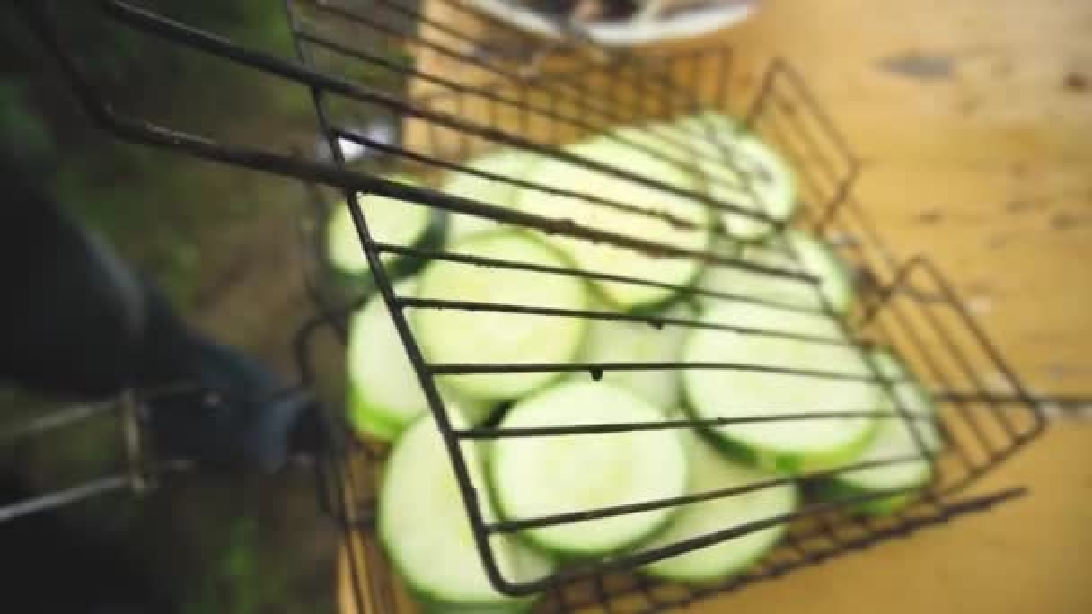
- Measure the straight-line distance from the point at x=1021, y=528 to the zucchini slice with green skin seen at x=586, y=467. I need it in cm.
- ~20.3cm
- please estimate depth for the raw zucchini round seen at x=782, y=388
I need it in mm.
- ~428mm
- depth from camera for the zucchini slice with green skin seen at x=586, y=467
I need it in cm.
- ~38.8cm
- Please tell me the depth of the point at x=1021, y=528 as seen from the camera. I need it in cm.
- ~47.1cm
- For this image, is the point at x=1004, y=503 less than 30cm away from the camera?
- Nope
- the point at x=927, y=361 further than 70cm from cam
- Nope
